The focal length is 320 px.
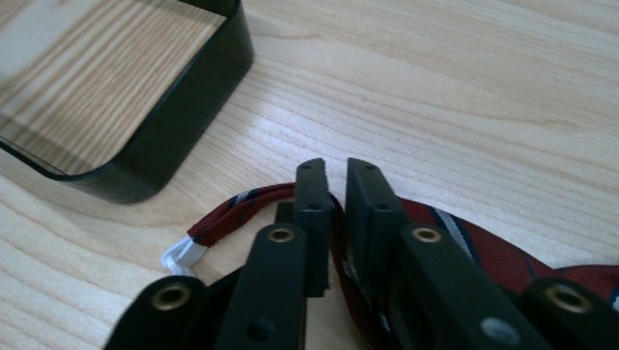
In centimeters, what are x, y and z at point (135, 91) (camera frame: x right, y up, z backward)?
(-7.4, 3.6, -13.5)

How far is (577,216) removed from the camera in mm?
110

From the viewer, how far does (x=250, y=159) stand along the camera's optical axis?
0.128m

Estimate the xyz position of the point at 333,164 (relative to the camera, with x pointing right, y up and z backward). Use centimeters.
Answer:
(1.0, 0.4, -12.5)

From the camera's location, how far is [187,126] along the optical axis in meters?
0.121

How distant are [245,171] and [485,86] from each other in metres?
0.106

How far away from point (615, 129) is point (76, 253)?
211mm

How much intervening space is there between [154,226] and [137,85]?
62mm

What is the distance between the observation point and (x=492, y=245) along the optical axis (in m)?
0.088

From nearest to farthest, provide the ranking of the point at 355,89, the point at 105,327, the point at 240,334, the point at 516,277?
1. the point at 240,334
2. the point at 516,277
3. the point at 105,327
4. the point at 355,89

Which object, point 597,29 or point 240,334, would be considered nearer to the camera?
point 240,334

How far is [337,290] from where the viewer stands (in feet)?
0.317

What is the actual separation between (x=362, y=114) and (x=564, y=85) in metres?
0.084

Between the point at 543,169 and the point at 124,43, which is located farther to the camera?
the point at 124,43

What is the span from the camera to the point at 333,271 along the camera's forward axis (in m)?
0.095

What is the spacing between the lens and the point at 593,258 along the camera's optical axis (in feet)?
0.345

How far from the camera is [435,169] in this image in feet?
0.396

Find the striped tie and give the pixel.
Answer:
[504, 255]
